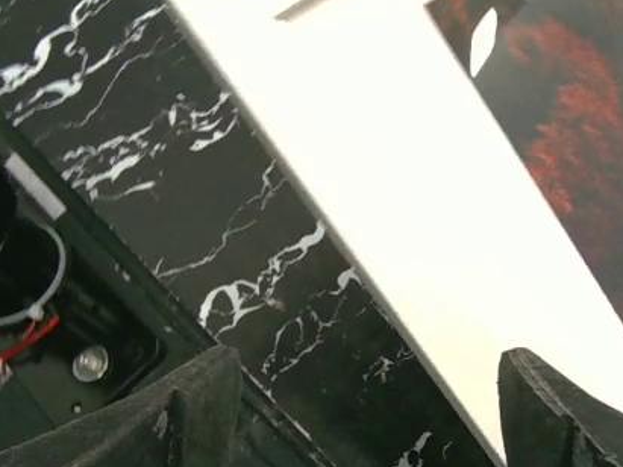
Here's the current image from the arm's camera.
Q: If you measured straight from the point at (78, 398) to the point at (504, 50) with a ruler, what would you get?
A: 28.3 cm
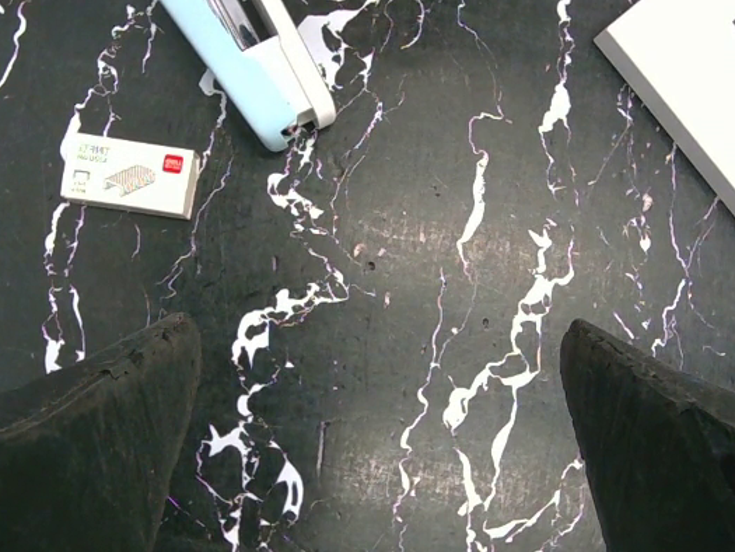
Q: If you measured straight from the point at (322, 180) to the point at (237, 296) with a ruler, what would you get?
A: 7.0 cm
